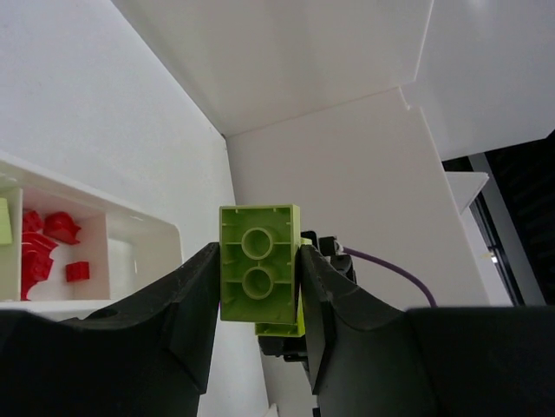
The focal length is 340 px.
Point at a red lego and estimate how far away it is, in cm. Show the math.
Position in the image: (61, 228)
Opposite edges: (45, 220), (76, 232)
Size in the image = sqrt((76 - 45)**2 + (232 - 220)**2) = 33 px
Physical size ~ 2.7 cm
Depth = focal length * physical size / size in the image = 340 * 2.7 / 33 = 27.8 cm
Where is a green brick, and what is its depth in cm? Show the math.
Position in the image: (258, 236)
Opposite edges: (260, 206), (260, 321)
Size in the image = 321 - 206 = 115 px
Physical size ~ 4.6 cm
Depth = focal length * physical size / size in the image = 340 * 4.6 / 115 = 13.6 cm
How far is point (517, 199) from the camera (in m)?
3.226
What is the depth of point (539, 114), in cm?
119.3
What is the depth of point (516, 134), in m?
1.317
